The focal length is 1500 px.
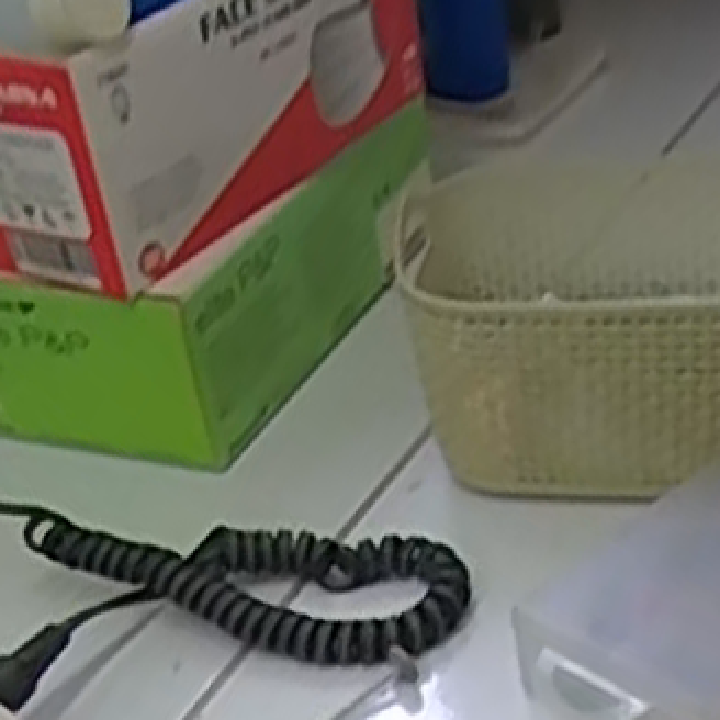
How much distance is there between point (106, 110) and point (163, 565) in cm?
15.0

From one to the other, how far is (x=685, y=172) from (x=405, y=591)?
20.1 centimetres

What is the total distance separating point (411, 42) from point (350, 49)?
0.04 meters

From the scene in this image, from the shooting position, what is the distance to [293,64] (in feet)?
1.90

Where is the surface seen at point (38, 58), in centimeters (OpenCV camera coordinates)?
(-10.4, -9.7, 50.7)

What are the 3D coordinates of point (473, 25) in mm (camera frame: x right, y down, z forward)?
(64, -185, 857)

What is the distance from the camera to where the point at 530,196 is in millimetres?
589

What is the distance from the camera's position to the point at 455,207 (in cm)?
57.8

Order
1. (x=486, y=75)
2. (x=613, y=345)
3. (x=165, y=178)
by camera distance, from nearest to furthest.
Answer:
1. (x=613, y=345)
2. (x=165, y=178)
3. (x=486, y=75)

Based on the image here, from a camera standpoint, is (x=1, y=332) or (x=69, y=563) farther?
(x=1, y=332)

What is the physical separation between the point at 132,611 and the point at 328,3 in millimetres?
245

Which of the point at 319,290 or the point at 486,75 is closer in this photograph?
the point at 319,290

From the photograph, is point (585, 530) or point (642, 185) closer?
point (585, 530)

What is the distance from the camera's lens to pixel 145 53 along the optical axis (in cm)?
51.7

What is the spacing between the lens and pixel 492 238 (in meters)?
0.59

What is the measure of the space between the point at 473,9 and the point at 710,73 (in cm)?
37.1

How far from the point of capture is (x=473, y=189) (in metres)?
0.58

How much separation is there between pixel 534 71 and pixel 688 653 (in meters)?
0.52

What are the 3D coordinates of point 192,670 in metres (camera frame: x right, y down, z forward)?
(-0.054, 0.099, 0.477)

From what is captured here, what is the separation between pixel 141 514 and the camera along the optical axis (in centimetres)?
64.6

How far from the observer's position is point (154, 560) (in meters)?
0.49

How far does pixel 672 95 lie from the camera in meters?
1.20

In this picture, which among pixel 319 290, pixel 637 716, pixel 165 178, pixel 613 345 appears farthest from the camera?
pixel 319 290
